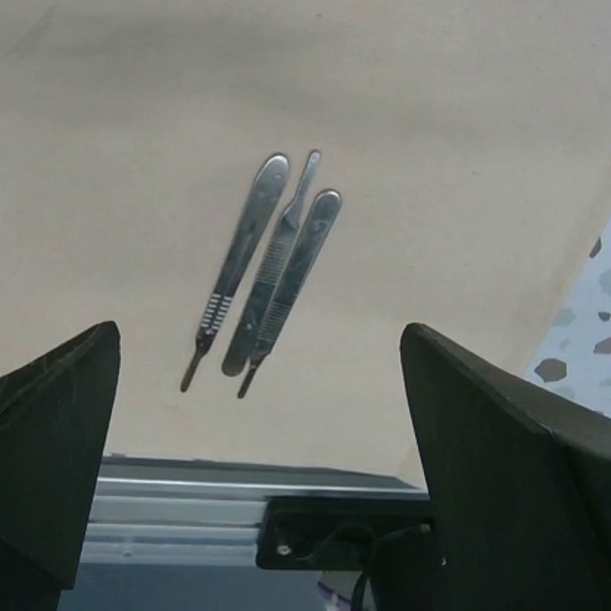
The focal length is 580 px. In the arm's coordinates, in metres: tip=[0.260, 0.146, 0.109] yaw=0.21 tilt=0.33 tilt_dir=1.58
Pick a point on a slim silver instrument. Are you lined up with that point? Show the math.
Slim silver instrument: pixel (268, 187)
Going straight down, the gripper lands at: (245, 182)
Error right in the picture: about 0.009 m
Error up in the picture: about -0.002 m
Picture right, in the arm's axes = (cos(yaw), sin(yaw)) = (cos(0.21), sin(0.21)) = (0.978, 0.208)
Picture up, in the arm's axes = (-sin(yaw), cos(yaw)) = (-0.208, 0.978)
Move = error right * picture right + error up * picture up = 0.009 * (0.978, 0.208) + (-0.002) * (-0.208, 0.978) = (0.009, 0.000) m
Goal = tip + move = (0.260, 0.146) + (0.009, 0.000) = (0.269, 0.146) m
Length of the move = sqrt(0.009^2 + 0.000^2) = 0.009 m
Lined up (within 0.02 m)? 0.009 < 0.02, so yes
